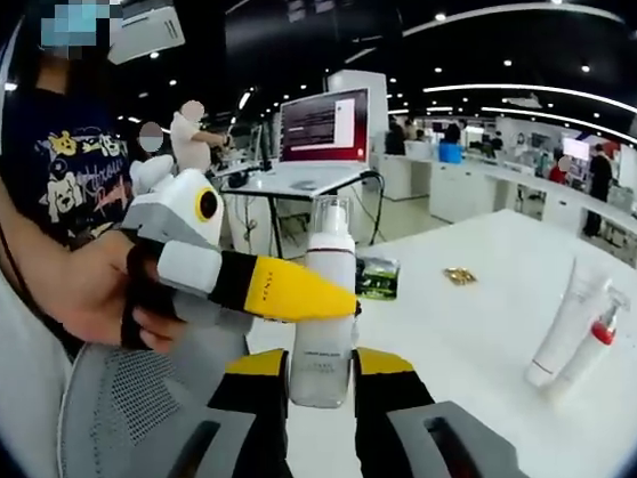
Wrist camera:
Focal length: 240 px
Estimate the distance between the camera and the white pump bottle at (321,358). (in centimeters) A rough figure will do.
10
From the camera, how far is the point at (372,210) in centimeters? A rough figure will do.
331
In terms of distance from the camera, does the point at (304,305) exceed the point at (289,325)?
No.
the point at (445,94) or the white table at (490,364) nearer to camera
white table at (490,364)
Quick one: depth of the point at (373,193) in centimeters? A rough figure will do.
422
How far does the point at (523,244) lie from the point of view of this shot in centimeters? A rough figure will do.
56
